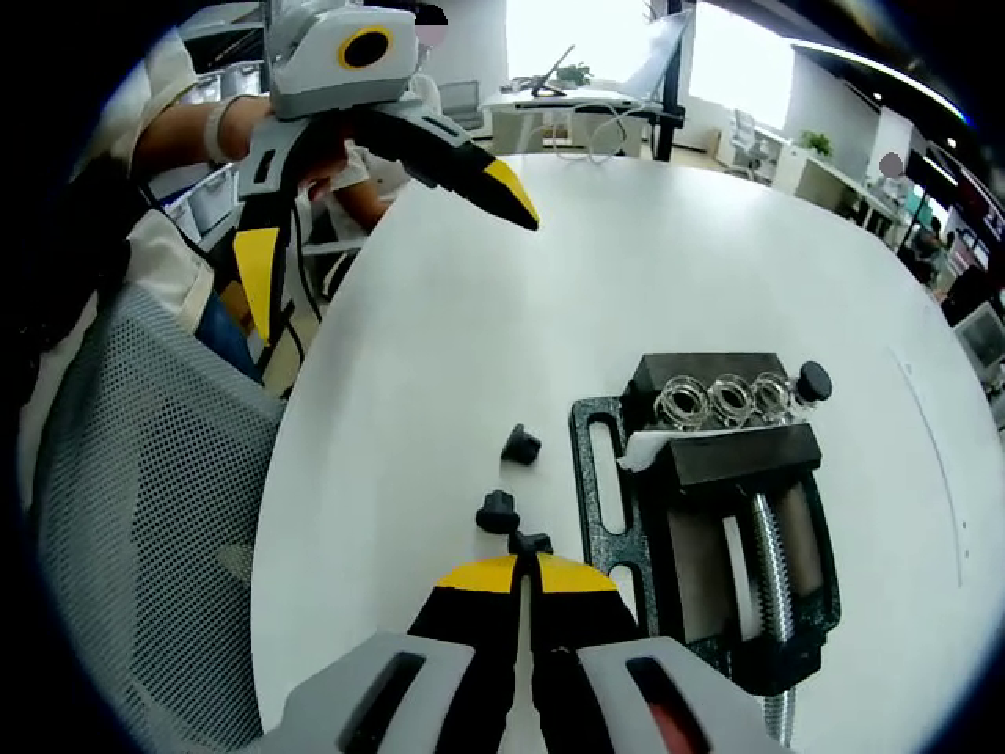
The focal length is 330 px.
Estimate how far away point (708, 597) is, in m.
0.090
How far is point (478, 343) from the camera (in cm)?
20.1
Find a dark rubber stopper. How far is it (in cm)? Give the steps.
Location: (497, 517)
Edges: (497, 490), (497, 533)
Span in pixels = 533 - 490 = 43 px
Actual span ~ 1.8 cm
Distance = focal length * actual span / span in pixels = 330 * 1.8 / 43 = 13.8 cm
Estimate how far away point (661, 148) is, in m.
0.533
